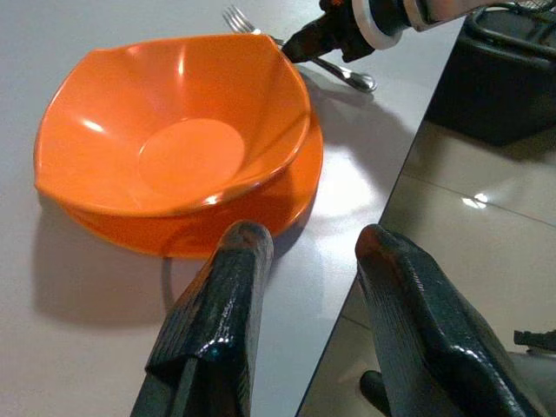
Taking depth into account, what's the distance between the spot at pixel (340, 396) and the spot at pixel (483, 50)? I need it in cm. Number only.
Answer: 95.6
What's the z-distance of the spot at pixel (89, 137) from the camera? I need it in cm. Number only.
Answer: 25.3
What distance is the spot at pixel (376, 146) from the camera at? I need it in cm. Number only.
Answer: 28.9
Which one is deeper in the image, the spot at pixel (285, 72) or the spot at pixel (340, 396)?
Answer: spot at pixel (340, 396)
